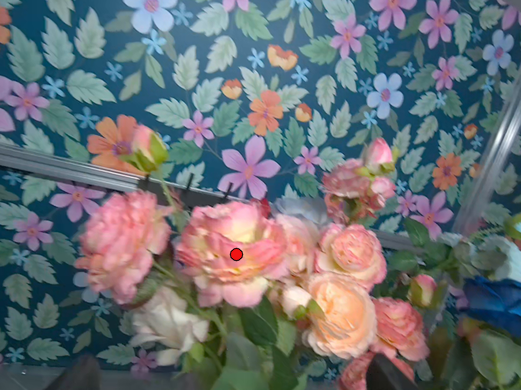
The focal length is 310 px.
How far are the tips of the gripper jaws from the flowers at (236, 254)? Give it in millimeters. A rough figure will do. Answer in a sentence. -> The straight-line distance between the gripper tips and the flowers at (236, 254) is 92mm.
